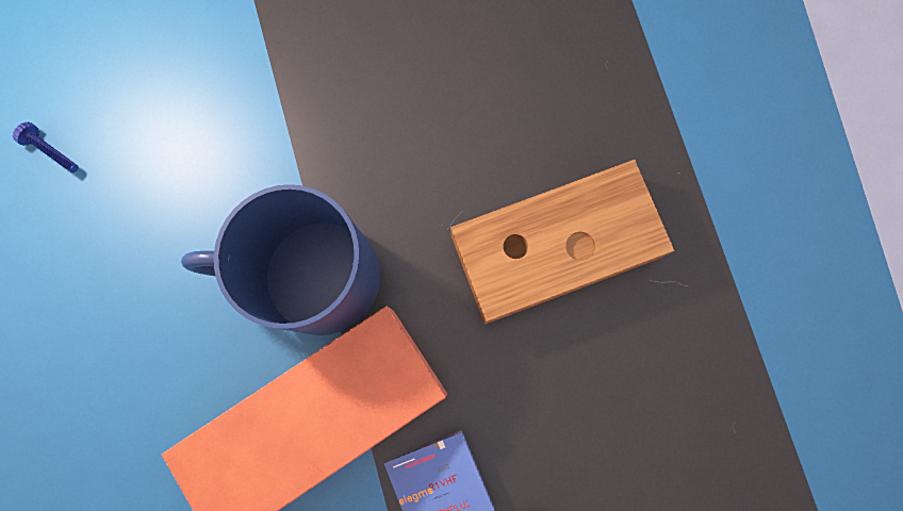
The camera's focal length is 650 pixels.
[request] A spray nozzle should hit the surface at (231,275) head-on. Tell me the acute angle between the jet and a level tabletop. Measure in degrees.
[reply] approx. 0 degrees
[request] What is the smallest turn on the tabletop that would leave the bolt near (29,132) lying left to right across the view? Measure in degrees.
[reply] approx. 35 degrees
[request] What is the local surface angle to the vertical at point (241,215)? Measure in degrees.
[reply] approx. 1 degree
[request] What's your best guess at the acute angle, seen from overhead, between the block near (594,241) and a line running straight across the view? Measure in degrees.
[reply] approx. 20 degrees
